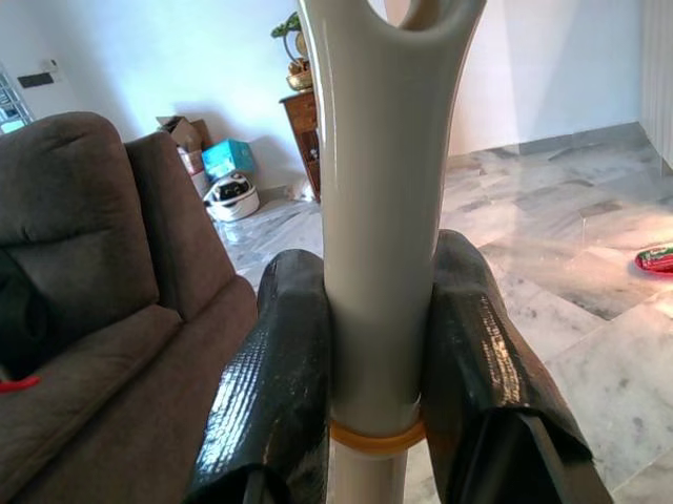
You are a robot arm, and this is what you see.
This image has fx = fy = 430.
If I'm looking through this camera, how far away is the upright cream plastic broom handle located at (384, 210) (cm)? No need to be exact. Roughly 7 centimetres.
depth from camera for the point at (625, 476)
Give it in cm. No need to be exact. 77 centimetres or so.
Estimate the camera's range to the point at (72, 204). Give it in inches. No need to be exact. It's about 30 inches away.
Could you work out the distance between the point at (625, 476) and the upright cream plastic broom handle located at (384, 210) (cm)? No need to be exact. Estimated: 96 centimetres.
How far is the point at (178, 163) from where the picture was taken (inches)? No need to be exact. 35 inches.
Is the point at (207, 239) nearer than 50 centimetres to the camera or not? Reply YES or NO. NO
